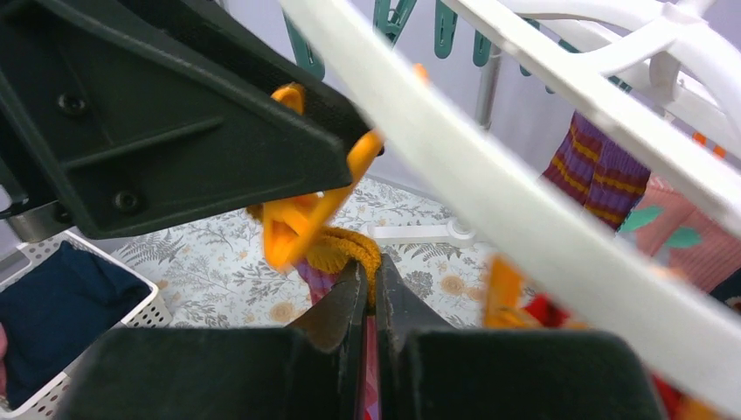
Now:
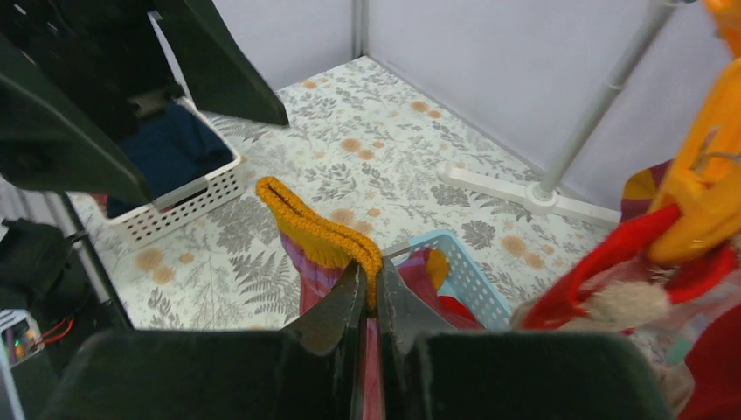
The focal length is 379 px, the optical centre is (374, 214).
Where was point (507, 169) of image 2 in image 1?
[425, 212]
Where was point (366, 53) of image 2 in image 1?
hidden
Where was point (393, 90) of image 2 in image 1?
hidden
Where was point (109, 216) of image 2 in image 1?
[11, 406]
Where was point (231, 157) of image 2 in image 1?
[148, 290]
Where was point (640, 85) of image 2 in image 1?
[508, 114]
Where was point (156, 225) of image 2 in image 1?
hidden
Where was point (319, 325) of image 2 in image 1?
on the gripper
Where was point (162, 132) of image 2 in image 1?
[63, 285]
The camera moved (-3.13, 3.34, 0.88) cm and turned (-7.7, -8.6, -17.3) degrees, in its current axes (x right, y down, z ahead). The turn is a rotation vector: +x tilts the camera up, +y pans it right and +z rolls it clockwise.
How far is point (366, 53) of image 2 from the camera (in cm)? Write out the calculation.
Match in image 1: hidden, so can't triangulate
Depth by eye ≈ 97.6 cm
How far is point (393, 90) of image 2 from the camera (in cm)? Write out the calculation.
Match in image 1: hidden, so can't triangulate
Depth by eye ≈ 87.4 cm
